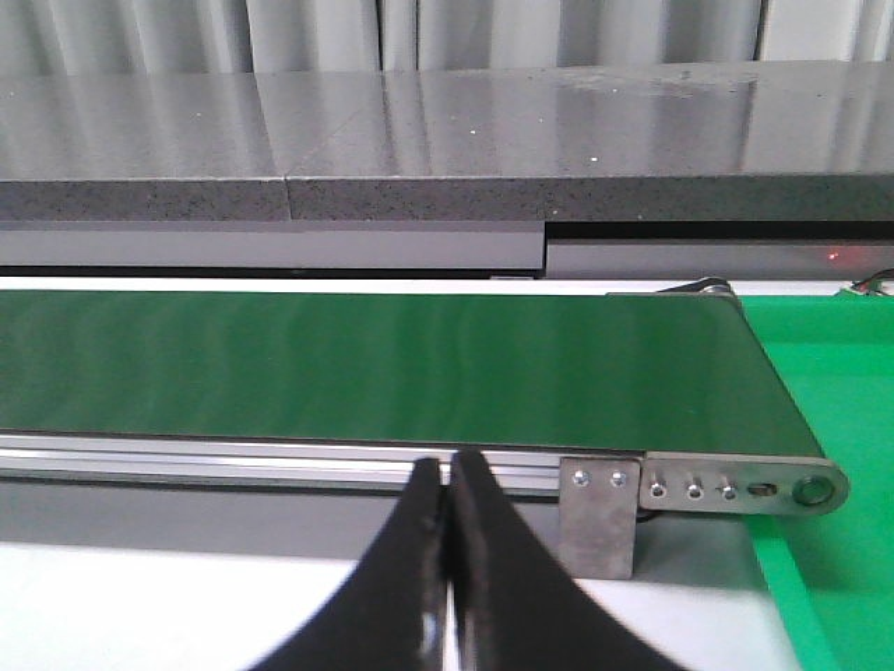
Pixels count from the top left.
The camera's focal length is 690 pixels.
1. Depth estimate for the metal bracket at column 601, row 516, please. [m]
0.301 metres
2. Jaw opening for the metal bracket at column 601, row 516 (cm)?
3.3 centimetres
